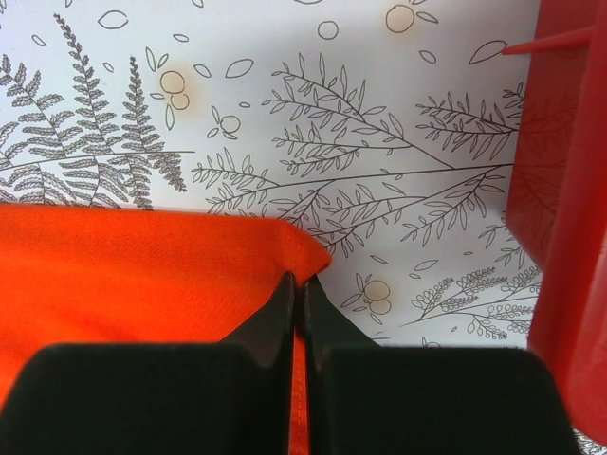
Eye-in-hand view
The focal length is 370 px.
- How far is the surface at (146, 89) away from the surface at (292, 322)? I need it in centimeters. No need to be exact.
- ~10 centimeters
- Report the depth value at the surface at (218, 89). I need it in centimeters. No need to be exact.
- ~13 centimeters
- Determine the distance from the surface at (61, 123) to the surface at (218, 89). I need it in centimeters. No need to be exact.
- ~6 centimeters
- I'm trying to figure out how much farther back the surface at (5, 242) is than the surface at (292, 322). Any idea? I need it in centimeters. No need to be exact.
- ~7 centimeters
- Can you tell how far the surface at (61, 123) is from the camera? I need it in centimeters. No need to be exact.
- ~14 centimeters
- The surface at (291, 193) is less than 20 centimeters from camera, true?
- Yes
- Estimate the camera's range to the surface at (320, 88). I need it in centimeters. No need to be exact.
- ~13 centimeters
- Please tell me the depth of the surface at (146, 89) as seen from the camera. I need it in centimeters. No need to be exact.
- ~13 centimeters
